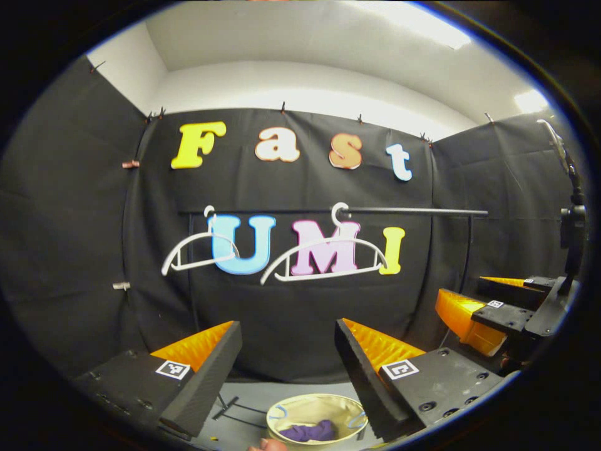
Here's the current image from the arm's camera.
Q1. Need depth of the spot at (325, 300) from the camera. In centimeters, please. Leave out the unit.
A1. 95.7

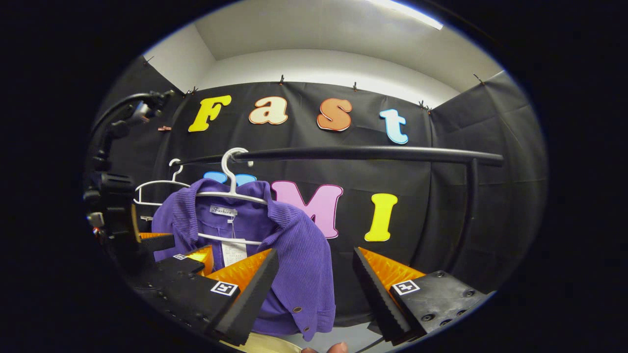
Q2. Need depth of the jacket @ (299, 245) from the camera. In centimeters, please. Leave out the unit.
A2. 28.0

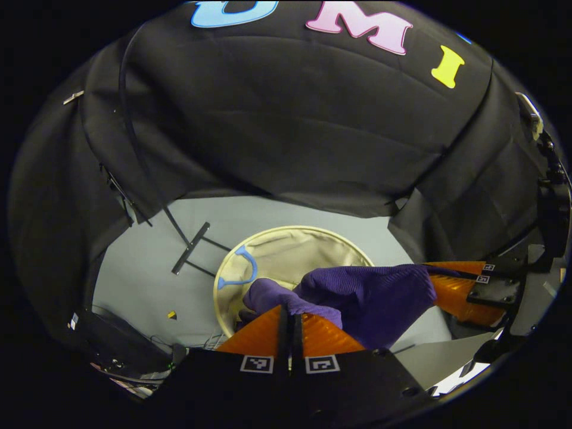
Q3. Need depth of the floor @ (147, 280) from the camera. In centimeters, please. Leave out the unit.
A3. 59.8

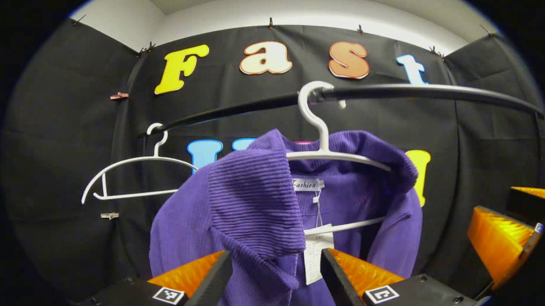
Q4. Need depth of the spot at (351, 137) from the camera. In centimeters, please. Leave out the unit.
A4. 21.3

